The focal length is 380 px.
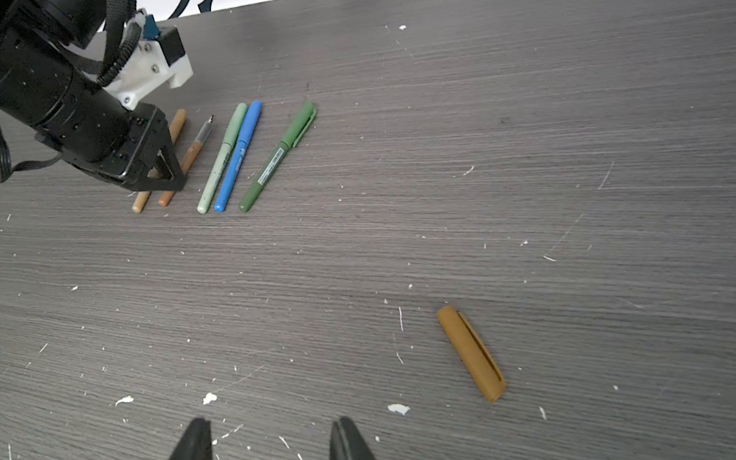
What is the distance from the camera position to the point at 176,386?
281 millimetres

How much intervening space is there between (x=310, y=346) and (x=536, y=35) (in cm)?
36.9

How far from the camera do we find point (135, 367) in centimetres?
29.0

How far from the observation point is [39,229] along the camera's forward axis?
37.5cm

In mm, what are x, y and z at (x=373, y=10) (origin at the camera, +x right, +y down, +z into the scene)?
(3, -265, 500)

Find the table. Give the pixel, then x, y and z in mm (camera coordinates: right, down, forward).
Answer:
[580, 107], at (174, -99, 380)

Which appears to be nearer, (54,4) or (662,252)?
(54,4)

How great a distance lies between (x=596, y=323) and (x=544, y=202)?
0.292 feet

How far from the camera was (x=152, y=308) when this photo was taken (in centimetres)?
31.5

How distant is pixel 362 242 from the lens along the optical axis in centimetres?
33.0

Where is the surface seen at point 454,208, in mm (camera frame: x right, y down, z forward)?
(65, -17, 340)

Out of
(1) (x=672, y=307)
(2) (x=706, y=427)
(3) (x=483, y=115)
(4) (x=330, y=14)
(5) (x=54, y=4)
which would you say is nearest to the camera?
(5) (x=54, y=4)

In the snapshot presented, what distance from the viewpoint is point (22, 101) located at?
0.695 feet

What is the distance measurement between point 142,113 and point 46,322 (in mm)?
220

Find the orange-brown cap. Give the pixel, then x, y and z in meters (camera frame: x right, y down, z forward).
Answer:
(470, 353), at (0.061, 0.074, 0.273)

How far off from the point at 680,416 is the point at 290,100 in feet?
1.268

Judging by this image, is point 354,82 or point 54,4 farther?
point 354,82

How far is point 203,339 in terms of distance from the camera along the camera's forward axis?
0.978 feet

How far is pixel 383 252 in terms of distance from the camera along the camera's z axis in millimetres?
324
